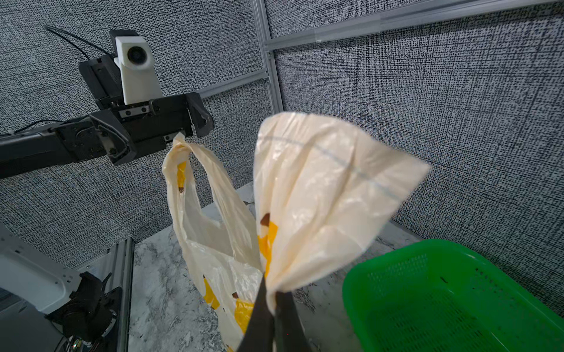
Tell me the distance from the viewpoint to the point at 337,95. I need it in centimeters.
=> 60.4 centimeters
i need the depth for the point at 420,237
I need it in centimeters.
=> 52.0 centimeters
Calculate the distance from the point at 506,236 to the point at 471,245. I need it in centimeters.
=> 6.9 centimeters
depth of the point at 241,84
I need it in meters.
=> 0.788 meters
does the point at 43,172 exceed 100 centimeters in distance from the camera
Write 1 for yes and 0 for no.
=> 0
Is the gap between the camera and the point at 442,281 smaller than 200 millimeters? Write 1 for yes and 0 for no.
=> 0
